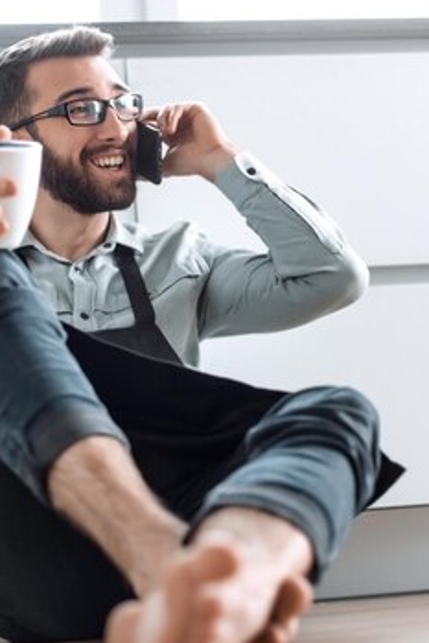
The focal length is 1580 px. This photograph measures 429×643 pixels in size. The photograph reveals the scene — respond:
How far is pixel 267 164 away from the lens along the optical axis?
2.28 m

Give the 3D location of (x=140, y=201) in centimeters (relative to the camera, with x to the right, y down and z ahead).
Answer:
(-10, -17, 223)

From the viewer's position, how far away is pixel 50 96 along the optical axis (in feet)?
6.57

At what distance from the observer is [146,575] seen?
109 centimetres

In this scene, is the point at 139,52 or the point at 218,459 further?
the point at 139,52

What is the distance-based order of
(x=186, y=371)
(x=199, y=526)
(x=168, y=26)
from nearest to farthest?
(x=199, y=526), (x=186, y=371), (x=168, y=26)

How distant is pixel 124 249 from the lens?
199 centimetres

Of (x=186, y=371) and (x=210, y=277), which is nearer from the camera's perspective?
(x=186, y=371)

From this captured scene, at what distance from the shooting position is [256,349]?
2.25 meters

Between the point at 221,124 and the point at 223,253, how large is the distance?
0.30m

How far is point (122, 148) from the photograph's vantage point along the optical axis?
199 centimetres

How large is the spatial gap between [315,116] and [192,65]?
20 cm

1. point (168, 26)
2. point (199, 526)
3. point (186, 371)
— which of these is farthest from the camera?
point (168, 26)

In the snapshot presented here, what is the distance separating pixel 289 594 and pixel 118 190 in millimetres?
1019

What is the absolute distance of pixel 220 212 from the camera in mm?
2252

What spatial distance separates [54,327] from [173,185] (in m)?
0.96

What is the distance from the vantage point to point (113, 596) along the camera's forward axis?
5.19ft

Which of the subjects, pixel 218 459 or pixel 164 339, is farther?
pixel 164 339

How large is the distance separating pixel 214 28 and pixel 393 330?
20.1 inches

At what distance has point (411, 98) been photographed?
2.34 m

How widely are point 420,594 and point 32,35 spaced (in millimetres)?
968

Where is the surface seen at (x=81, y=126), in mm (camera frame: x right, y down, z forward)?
(-167, -246, 1982)

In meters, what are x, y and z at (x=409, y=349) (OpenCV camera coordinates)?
(0.28, 0.04, 2.29)
